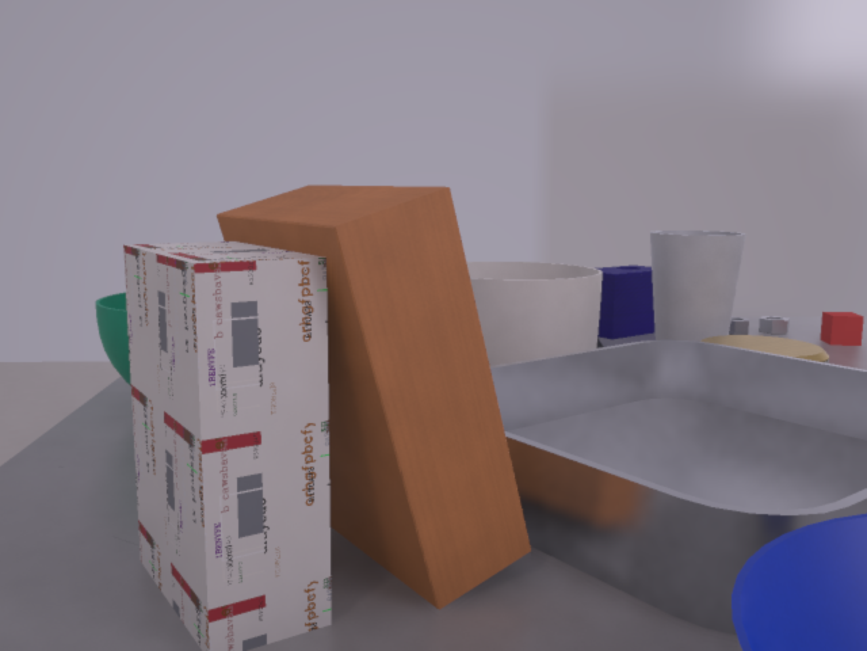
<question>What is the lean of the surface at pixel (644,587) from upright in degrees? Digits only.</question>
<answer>0</answer>
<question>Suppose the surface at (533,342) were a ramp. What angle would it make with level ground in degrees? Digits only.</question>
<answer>87</answer>
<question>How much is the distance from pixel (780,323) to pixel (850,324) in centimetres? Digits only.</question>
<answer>6.9</answer>
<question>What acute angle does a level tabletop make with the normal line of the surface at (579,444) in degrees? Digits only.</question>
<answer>90</answer>
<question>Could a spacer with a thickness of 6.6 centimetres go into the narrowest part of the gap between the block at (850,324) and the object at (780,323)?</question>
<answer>no</answer>
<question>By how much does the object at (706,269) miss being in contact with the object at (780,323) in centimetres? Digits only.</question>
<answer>17.9</answer>
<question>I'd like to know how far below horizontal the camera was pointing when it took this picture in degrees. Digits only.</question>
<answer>10</answer>
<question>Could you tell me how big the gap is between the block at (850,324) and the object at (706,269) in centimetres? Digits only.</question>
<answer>16.3</answer>
